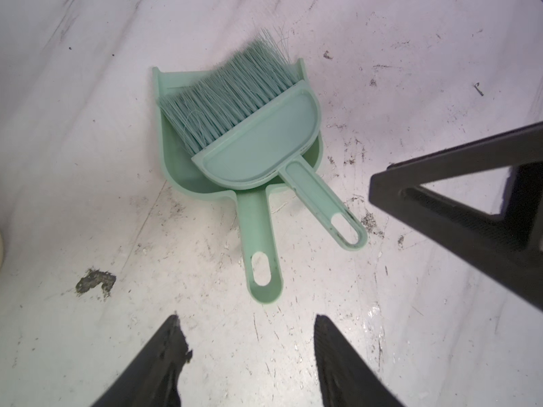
Input: What distance separates the dustpan near column 178, row 165 from the camera? If something is missing from the image, reply "unknown".
Output: about 185 millimetres
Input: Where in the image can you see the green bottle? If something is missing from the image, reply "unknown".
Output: unknown
Input: Locate a brush with one point. If something is missing from the image, reply "unknown".
Output: column 262, row 141
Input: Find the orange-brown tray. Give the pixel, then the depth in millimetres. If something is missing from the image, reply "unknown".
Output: unknown
